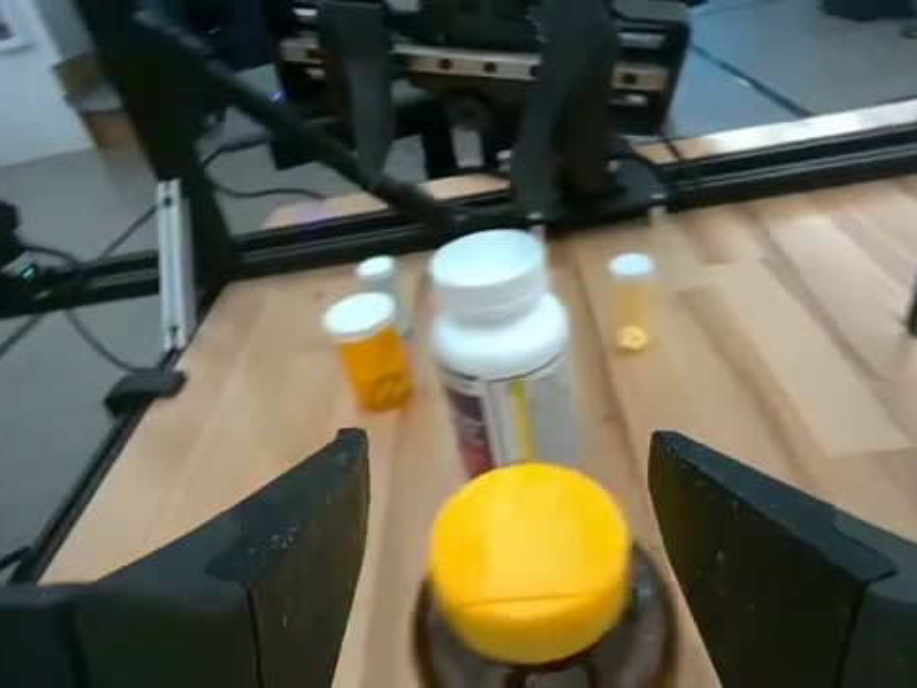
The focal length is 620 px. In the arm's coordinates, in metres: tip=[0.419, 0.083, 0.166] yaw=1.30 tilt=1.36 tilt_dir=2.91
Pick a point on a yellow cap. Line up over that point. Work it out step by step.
Yellow cap: pixel (533, 551)
Where the gripper would land: (545, 596)
Gap right in the image ~ -0.001 m
Gap up in the image ~ 0.012 m
Image right, in the arm's axes = (cos(yaw), sin(yaw)) = (cos(1.30), sin(1.30)) = (0.267, 0.964)
Image up, in the arm's axes = (-sin(yaw), cos(yaw)) = (-0.964, 0.267)
Move = gap right * image right + gap up * image up = -0.001 * (0.267, 0.964) + 0.012 * (-0.964, 0.267) = (-0.012, 0.002) m
Goal = tip + move = (0.419, 0.083) + (-0.012, 0.002) = (0.407, 0.085) m
Distance to move = sqrt((-0.012)**2 + 0.002**2) = 0.012 m
Already lined up (within 0.02 m)? 0.012 < 0.02, so yes
